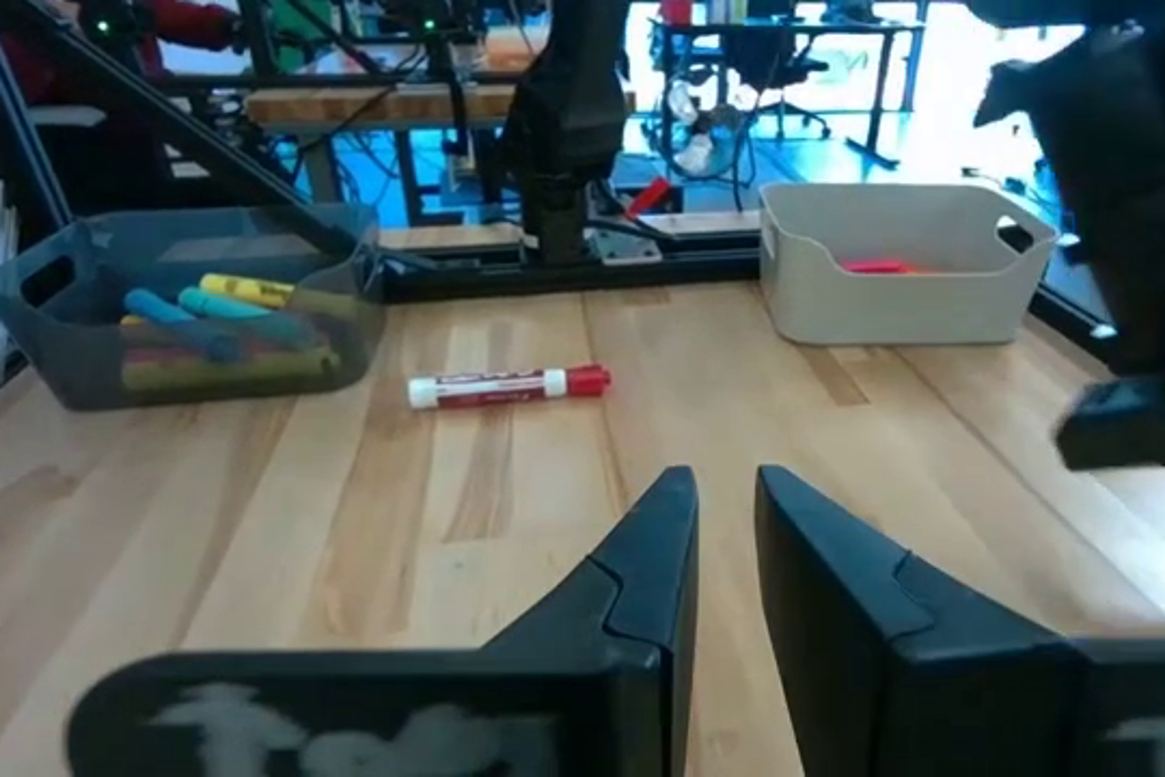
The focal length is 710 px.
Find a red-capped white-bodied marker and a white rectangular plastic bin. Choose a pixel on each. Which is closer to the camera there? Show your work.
Red-capped white-bodied marker: at (471, 389), depth ≈ 42.3 cm
White rectangular plastic bin: at (956, 303), depth ≈ 49.5 cm
Compare the depths: 42.3 < 49.5
Answer: red-capped white-bodied marker
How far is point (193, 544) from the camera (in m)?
0.326
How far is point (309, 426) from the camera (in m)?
0.411
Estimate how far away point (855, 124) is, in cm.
434.6
